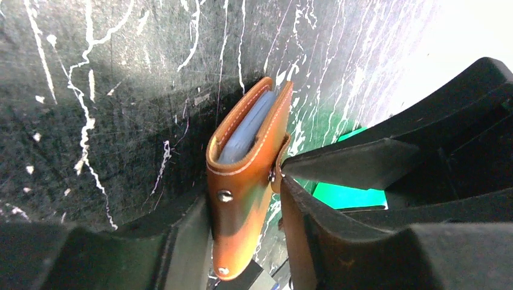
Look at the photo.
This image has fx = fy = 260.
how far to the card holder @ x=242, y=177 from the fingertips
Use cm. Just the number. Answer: 4.3
